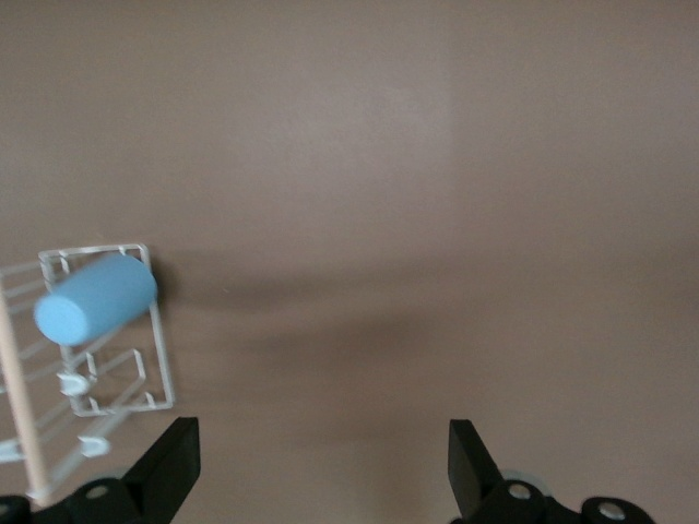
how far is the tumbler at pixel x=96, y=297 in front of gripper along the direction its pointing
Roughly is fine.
26 cm
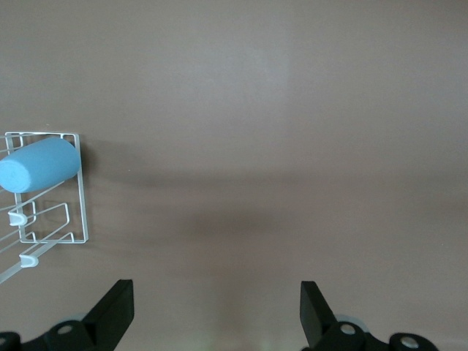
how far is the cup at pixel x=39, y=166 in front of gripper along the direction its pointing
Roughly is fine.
27 cm
